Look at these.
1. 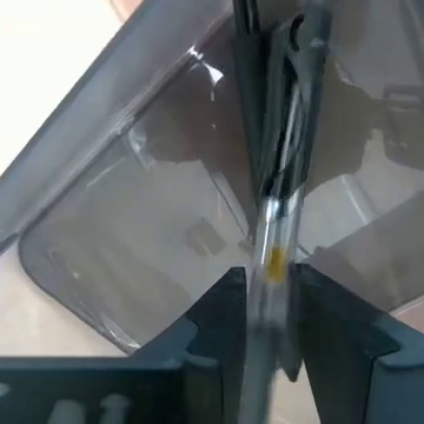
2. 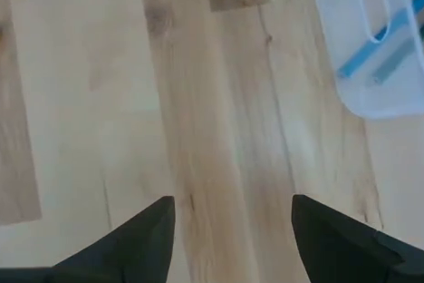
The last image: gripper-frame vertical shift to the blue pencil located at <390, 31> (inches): up 2.6
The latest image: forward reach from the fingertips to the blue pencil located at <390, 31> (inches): 4.6
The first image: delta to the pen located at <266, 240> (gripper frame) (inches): left 0.0, up 0.5, back 0.1
